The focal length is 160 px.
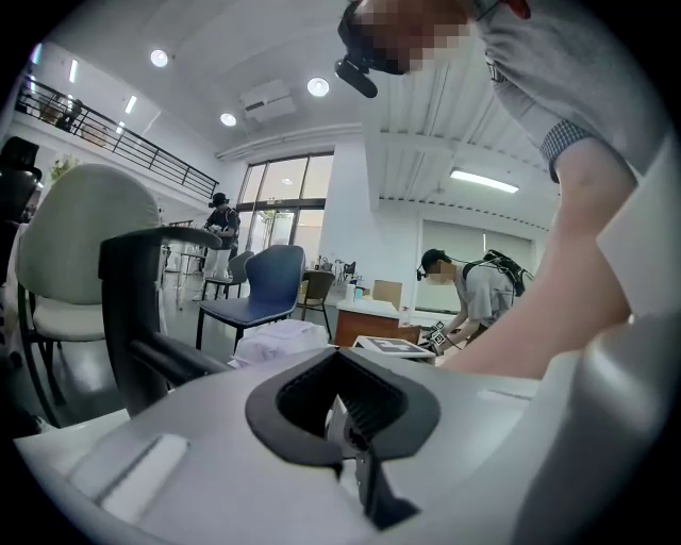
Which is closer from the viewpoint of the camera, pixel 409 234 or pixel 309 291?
pixel 309 291

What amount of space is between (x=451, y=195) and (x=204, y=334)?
4.523 metres

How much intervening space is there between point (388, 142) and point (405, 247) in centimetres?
228.9

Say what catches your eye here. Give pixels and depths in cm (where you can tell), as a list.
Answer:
- blue chair (266, 282): 97.7 cm
- person (479, 292)

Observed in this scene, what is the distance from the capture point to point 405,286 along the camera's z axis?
338.8 cm

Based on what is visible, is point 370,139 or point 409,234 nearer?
point 370,139

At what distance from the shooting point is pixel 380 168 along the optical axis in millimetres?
2166

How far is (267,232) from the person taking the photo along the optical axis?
4554 mm

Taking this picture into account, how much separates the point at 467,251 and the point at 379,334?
12.141 feet

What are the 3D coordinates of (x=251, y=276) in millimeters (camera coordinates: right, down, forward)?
(-560, 38, 997)

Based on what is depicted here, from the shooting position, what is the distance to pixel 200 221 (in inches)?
188.40

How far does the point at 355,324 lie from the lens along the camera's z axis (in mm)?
1004

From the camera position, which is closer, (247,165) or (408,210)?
(408,210)

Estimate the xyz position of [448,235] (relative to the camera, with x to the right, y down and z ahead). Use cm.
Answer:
(266.7, -82.4, 332.0)

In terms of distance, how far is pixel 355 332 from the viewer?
1008 mm

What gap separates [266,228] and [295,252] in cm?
418.3

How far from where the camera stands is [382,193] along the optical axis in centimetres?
328.6

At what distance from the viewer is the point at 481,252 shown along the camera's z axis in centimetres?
309.0
